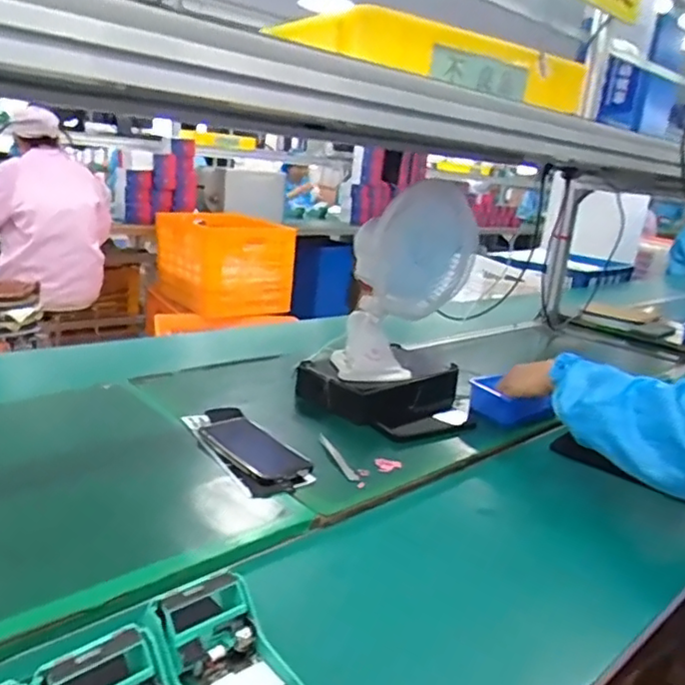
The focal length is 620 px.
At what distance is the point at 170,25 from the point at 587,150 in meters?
0.661

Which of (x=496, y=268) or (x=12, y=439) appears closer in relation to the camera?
(x=12, y=439)

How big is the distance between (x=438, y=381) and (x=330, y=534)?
1.467 feet

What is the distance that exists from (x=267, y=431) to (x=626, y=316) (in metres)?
1.333

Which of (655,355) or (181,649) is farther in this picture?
(655,355)

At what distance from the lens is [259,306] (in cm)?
293.7

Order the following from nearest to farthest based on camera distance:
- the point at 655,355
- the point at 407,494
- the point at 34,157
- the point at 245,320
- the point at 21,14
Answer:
the point at 21,14 < the point at 407,494 < the point at 655,355 < the point at 34,157 < the point at 245,320

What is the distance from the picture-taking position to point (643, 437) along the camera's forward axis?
0.745 m

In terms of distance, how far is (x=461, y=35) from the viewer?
74.7cm

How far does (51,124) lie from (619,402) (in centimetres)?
245.0

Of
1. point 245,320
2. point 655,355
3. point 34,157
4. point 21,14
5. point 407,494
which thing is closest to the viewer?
point 21,14

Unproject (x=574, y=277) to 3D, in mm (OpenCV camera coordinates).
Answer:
(867, -244, 2327)

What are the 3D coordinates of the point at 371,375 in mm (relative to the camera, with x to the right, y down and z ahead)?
(47, 53, 991)

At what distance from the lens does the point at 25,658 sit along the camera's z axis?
0.495 metres

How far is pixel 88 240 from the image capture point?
258.2cm

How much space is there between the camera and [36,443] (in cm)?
88.9

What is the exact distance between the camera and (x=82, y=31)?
0.443 m

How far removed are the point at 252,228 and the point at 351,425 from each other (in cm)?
199.4

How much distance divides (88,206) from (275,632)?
7.739ft

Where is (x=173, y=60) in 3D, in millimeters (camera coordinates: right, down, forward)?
(-133, -222, 490)

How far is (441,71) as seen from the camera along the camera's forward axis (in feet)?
2.662

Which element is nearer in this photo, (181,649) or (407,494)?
(181,649)

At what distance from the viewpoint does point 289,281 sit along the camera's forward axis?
9.525 feet
